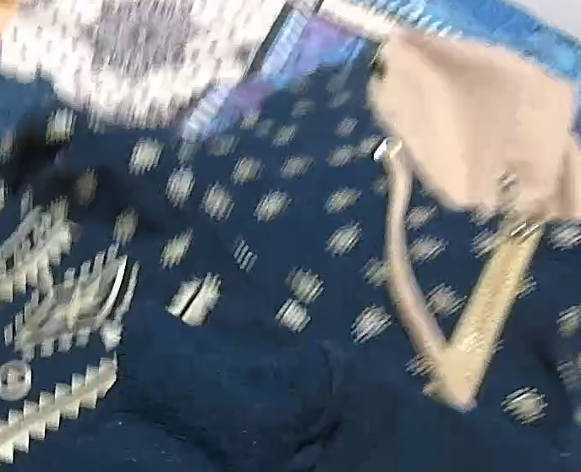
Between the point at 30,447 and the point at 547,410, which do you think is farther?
the point at 547,410

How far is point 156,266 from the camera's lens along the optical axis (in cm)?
17.8

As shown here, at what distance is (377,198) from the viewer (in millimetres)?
209

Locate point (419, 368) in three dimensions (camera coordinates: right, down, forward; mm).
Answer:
(42, 40, 157)

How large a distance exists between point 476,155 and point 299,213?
3.74 inches

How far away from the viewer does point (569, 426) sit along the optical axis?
148 millimetres

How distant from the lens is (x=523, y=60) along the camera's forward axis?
0.254 m

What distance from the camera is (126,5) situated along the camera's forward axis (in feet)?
1.411

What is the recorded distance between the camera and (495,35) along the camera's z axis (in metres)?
0.468

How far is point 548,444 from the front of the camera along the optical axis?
14.3cm

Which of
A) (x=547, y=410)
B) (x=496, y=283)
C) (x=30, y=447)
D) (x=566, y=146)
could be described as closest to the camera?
(x=30, y=447)

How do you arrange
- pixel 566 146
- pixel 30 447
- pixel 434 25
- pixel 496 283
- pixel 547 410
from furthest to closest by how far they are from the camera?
pixel 434 25
pixel 566 146
pixel 496 283
pixel 547 410
pixel 30 447

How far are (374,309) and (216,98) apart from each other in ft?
0.706

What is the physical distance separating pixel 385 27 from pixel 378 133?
0.239 meters

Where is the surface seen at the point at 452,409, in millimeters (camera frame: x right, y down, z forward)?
(49, 50, 144)

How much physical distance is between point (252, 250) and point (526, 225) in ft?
0.345

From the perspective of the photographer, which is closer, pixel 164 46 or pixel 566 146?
pixel 566 146

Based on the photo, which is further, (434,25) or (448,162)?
(434,25)

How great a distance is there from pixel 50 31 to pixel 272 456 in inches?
17.07

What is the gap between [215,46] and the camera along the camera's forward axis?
41.7 cm

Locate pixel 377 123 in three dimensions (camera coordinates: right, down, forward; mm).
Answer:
(44, -58, 257)

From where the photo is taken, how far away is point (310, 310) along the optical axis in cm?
16.8

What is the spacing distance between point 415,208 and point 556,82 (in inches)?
4.45
